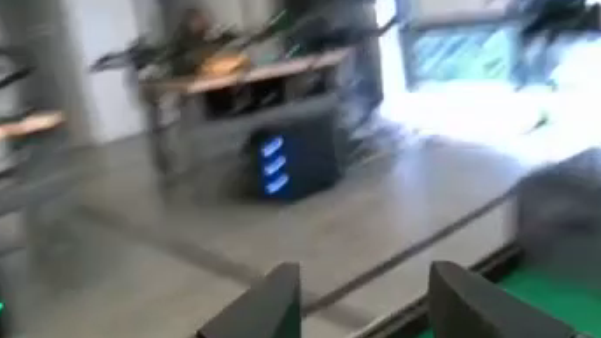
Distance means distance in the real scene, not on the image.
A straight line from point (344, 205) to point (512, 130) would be 1.6 meters long.
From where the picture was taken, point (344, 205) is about 3.4 meters away.
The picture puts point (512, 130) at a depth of 4.2 meters.
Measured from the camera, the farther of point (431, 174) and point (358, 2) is point (358, 2).
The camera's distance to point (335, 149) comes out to 3.8 meters.
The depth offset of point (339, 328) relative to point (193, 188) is -1.7 meters.
